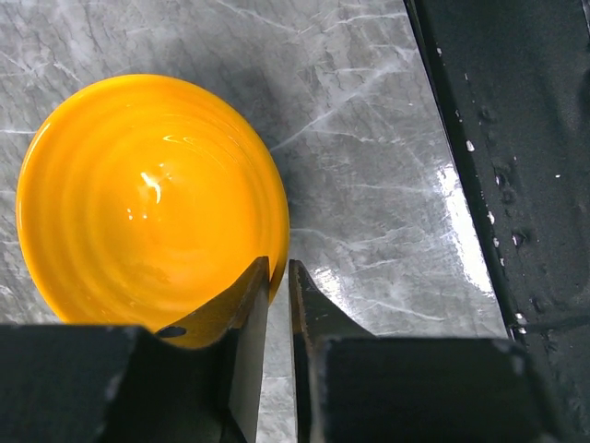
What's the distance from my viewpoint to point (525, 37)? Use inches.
6.6in
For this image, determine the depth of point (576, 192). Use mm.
176mm
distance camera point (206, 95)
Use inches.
5.6in
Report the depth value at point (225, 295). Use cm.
10.0cm
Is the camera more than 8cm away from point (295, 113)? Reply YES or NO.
YES
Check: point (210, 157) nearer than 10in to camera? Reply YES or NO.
YES
